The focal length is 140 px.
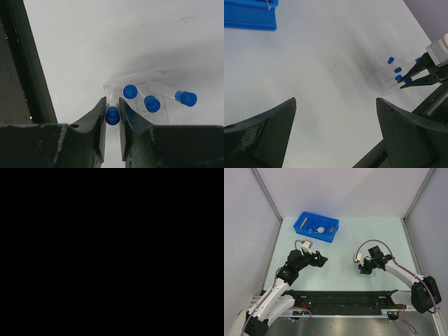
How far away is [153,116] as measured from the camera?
0.21 m

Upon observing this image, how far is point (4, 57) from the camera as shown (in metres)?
0.22

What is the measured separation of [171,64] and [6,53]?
0.26 metres

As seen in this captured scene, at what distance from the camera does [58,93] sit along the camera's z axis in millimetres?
222

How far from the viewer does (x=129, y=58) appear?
8.01 inches

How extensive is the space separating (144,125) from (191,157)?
4.7 centimetres

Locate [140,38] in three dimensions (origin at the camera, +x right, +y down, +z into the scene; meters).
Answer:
(0.039, -0.068, 0.198)

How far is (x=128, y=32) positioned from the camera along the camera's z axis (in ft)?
0.65

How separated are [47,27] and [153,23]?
15.8 cm

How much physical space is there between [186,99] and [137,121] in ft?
0.23

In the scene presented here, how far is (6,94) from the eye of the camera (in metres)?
0.23

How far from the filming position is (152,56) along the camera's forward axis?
0.658 feet

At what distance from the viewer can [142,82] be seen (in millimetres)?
207

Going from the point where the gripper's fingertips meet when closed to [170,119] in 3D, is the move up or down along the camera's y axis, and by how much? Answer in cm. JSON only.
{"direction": "down", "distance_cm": 3.8}

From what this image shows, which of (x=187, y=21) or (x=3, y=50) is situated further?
(x=3, y=50)

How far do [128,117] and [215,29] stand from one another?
192mm

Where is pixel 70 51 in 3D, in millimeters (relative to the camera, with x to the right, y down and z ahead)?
(-66, -51, 209)

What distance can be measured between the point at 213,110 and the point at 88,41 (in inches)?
8.51

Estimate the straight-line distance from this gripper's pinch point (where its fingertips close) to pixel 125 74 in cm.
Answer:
7.0

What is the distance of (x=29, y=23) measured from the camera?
0.692 feet

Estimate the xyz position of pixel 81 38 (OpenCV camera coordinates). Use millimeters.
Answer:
(-48, -70, 204)

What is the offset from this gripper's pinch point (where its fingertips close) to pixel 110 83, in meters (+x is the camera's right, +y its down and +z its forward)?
(-0.004, -0.019, 0.062)

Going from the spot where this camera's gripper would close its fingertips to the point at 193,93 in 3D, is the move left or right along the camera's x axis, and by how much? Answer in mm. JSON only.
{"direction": "right", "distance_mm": 73}

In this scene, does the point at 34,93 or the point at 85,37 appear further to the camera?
the point at 34,93

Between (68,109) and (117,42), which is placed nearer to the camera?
(117,42)
